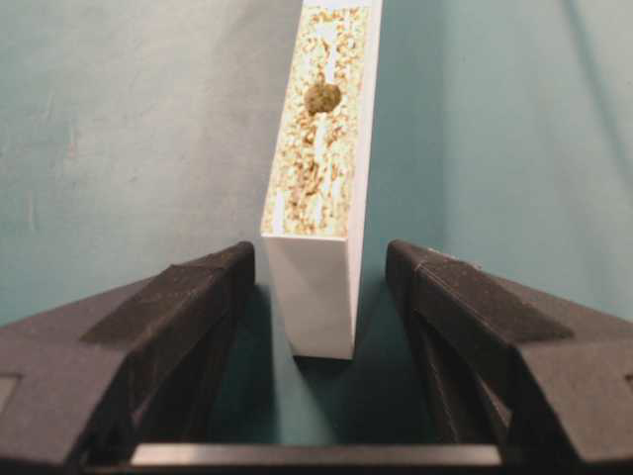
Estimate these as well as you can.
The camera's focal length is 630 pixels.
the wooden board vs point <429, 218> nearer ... The wooden board
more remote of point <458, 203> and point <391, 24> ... Point <391, 24>
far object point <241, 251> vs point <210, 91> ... Point <210, 91>
